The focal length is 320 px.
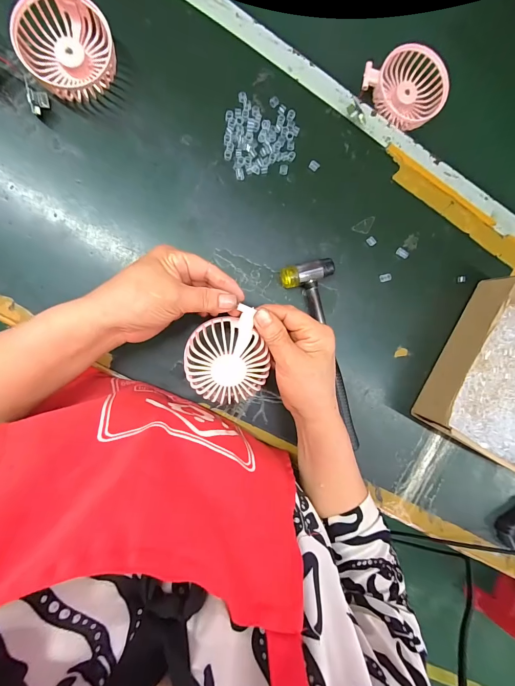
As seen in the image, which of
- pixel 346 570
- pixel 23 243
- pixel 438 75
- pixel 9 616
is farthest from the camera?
pixel 438 75

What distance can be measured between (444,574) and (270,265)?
57.83 inches

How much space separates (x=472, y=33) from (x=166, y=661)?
85.1 centimetres

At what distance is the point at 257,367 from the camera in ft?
1.040

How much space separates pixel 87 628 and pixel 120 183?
0.377 meters

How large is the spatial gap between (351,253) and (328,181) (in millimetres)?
90

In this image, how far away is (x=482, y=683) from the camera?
1.249 meters

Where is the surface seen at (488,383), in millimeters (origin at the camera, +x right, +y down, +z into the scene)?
(307, 54, 422)

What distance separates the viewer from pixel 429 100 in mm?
405

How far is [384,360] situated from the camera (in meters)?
0.414

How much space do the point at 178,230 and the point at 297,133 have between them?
0.588 feet

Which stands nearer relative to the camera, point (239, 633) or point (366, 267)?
point (239, 633)

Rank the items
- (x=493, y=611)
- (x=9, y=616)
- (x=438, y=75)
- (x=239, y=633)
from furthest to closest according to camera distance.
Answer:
(x=493, y=611) → (x=438, y=75) → (x=239, y=633) → (x=9, y=616)

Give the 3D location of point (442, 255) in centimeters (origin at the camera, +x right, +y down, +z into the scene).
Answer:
(23.9, -11.3, 40.9)

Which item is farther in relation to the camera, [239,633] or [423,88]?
[423,88]

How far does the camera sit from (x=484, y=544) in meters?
0.446

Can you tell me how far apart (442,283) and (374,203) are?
13.9cm

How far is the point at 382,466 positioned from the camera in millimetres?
420

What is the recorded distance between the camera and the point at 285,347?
29.6 centimetres

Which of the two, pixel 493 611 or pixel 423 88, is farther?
pixel 493 611

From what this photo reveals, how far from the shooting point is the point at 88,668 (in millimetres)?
141

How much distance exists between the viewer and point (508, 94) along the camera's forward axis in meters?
0.539

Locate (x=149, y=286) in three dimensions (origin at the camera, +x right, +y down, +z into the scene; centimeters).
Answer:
(-9.0, -4.7, 26.2)
